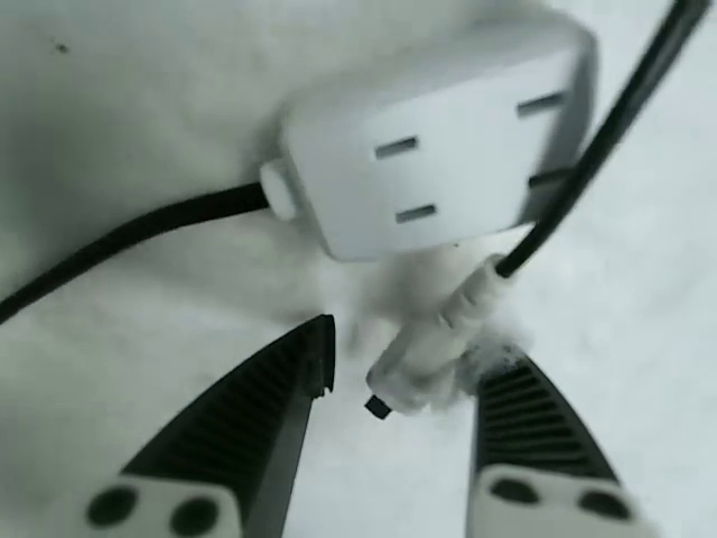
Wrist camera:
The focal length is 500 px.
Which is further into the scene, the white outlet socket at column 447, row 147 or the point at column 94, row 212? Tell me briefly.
The point at column 94, row 212 is more distant.
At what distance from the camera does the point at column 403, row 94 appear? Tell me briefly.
About 7.4 centimetres.
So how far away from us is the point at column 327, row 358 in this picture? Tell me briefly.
That's 12.2 centimetres.
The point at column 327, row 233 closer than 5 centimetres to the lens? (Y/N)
N.
